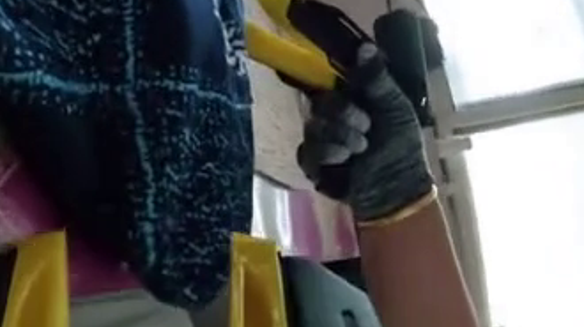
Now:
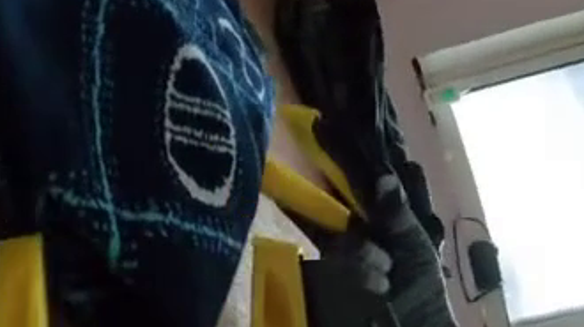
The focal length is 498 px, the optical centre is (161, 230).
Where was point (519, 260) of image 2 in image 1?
[462, 48]
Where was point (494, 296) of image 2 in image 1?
[436, 75]
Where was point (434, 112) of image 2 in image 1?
out of view
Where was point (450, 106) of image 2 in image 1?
out of view
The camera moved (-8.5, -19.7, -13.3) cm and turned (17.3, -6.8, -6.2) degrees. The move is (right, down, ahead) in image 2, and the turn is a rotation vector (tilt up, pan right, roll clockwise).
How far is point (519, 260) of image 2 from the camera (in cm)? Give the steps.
Same point in image 1: (462, 48)
Lens distortion: too large to triangulate
Depth ≈ 162.3 cm
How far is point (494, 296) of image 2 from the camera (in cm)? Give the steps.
Same point in image 1: (436, 75)
Lens distortion: too large to triangulate
Depth ≈ 156.5 cm
